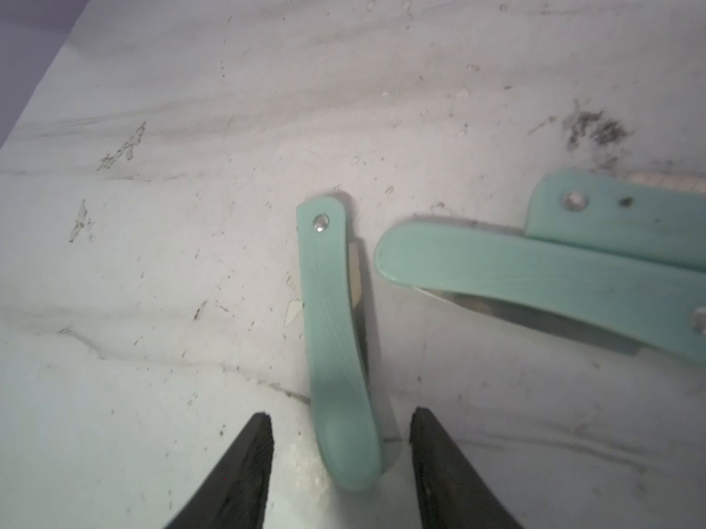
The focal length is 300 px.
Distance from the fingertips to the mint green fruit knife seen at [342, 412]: 0.5 centimetres.
